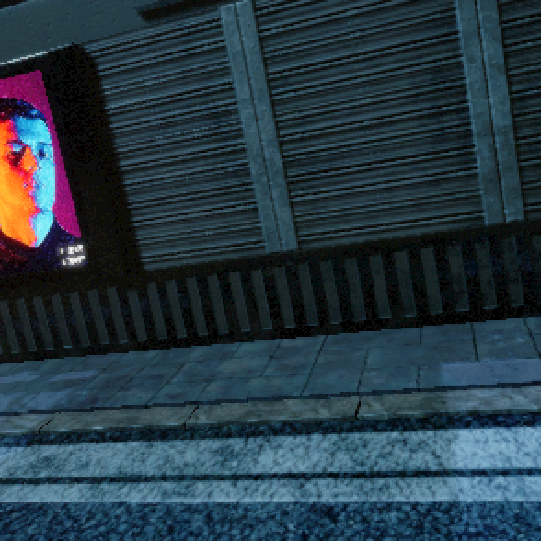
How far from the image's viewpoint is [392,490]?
3191 mm

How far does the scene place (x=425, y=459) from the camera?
3397 mm

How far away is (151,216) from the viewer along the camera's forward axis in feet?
18.2

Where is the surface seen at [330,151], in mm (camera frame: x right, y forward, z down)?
(510, 4939, -1028)

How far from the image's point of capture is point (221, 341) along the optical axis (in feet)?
18.8

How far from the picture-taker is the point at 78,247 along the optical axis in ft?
19.4

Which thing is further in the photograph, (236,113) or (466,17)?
(236,113)

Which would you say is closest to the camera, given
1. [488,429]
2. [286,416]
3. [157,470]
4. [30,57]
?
[488,429]

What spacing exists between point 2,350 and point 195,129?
3301 mm

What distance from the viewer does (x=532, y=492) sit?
9.73 ft

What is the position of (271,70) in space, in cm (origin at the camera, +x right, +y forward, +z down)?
(1, 488, -171)

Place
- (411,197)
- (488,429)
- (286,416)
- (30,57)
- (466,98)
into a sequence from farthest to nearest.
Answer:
(30,57) > (411,197) > (466,98) > (286,416) > (488,429)

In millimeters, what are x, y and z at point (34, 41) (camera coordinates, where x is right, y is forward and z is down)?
(-2241, 5419, -2188)

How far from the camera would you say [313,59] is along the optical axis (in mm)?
4758

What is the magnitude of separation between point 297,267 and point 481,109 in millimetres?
2038

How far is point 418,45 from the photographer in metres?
4.52

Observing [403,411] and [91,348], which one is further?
[91,348]

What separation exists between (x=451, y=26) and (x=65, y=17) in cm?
345

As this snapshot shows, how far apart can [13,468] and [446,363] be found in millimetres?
3153

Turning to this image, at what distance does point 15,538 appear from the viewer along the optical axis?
3.45 m

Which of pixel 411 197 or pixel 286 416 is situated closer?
pixel 286 416

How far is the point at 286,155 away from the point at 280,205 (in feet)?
1.45

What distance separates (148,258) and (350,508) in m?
3.29
